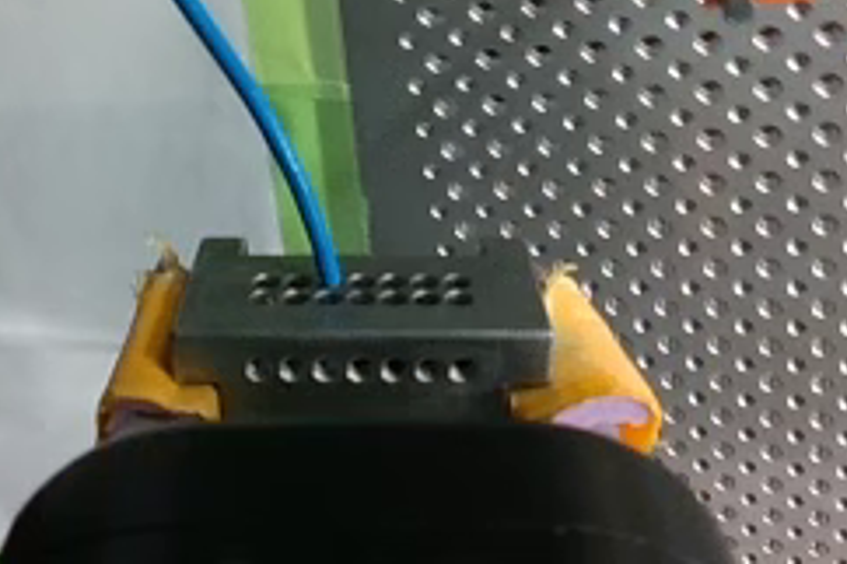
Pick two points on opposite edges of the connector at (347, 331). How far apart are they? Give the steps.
Actual size ≈ 4.0 cm
Edge pixels: (176, 331), (547, 331)
Size in pixels = 547 - 176 = 371 px
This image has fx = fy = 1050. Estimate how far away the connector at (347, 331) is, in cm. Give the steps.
Distance from the camera = focal length · actual size / size in pixels = 1050 · 4.0 / 371 = 11.3 cm
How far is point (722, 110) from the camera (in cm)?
39.4
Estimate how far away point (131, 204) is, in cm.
50.6
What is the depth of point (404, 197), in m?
0.453
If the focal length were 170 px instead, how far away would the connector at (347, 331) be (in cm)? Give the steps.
Distance from the camera = focal length · actual size / size in pixels = 170 · 4.0 / 371 = 1.8 cm
